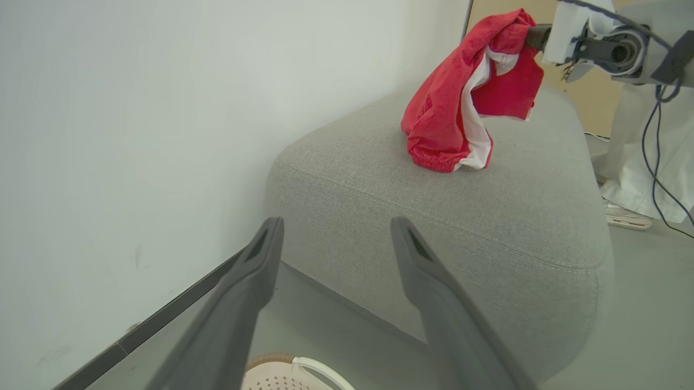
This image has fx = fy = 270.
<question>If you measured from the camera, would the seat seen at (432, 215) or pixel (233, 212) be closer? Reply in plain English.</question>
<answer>The seat seen at (432, 215), I think.</answer>
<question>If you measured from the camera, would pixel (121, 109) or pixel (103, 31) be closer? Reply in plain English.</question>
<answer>Pixel (103, 31), I think.</answer>
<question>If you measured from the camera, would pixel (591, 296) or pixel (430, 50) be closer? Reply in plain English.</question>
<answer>Pixel (591, 296), I think.</answer>
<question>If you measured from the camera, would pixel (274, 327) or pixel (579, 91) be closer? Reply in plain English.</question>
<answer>Pixel (274, 327), I think.</answer>
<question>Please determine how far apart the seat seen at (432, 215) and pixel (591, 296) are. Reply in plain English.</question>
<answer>Estimated: 19.0 centimetres.</answer>
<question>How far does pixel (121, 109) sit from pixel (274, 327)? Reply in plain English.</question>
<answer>Around 45.7 centimetres.</answer>
